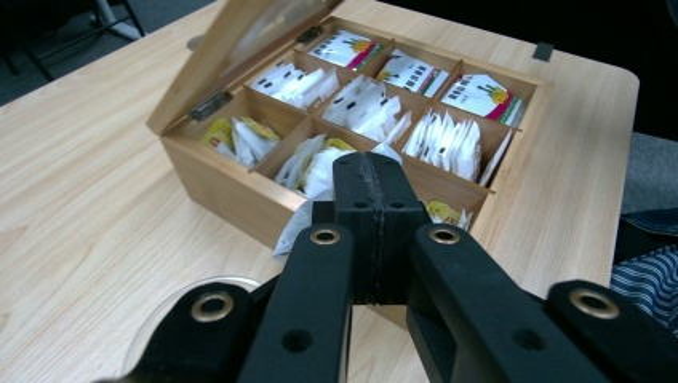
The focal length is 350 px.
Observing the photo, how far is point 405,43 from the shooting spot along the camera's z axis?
0.332m

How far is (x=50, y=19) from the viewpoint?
1.835 meters

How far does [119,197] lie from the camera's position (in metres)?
0.303

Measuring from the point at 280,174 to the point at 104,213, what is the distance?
0.174 metres

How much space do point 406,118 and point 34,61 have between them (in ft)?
5.192

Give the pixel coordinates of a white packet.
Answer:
(299, 229)

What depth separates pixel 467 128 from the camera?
261mm

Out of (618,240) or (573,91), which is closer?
(618,240)

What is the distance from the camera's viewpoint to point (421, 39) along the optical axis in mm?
485

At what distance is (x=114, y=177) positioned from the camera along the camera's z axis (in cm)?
31.7

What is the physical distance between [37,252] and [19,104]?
0.220m

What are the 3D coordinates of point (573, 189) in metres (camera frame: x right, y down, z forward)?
(0.217, -0.002, 0.315)

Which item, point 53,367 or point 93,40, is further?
point 93,40

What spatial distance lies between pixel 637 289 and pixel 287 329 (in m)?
0.353

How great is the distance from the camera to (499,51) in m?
0.466

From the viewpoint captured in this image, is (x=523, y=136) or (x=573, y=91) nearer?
(x=523, y=136)

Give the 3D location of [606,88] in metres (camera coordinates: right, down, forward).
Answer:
(0.327, -0.125, 0.417)

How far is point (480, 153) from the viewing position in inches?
10.66
